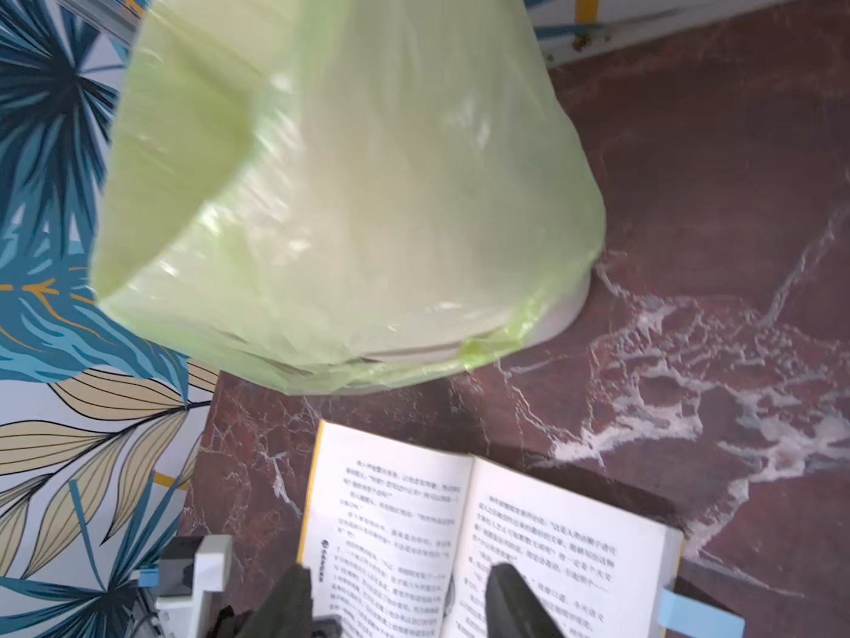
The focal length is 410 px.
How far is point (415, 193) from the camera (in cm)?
13.1
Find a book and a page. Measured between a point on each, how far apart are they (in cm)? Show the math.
Book: pixel (416, 517), depth ≈ 30.1 cm
Page: pixel (388, 489), depth ≈ 31.1 cm
Difference across the image ≈ 2.6 cm
Depth difference = 31.1 − 30.1 = 1.0 cm
Total distance = √(difference across the image² + depth difference²) = √(2.6² + 1.0²) = 2.8 cm
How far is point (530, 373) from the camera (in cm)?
32.9
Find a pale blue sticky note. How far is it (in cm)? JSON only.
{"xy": [689, 617], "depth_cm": 23.6}
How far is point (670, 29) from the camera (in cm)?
31.6
